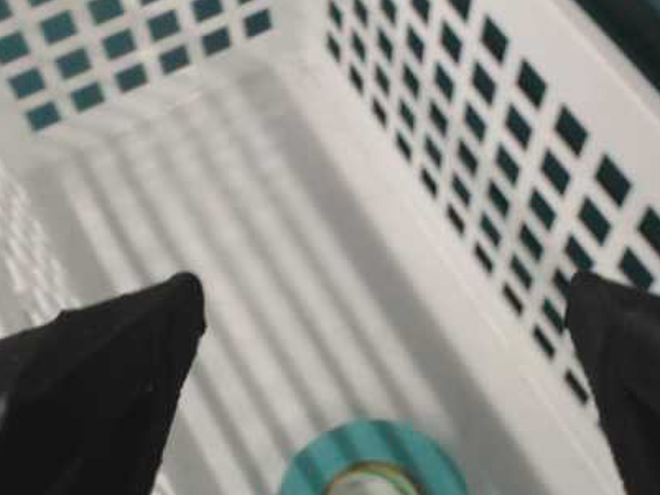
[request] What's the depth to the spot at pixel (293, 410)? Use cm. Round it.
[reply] Depth: 31 centimeters.
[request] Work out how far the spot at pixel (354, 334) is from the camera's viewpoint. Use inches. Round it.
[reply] It's about 13 inches away.
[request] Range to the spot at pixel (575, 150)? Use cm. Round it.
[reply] Depth: 24 centimeters.
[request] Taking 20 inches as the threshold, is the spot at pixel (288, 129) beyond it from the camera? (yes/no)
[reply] no
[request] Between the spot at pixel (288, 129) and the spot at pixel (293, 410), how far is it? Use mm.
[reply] I'd say 102 millimeters.
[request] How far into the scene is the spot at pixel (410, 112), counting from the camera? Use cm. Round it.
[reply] Close to 33 centimeters.
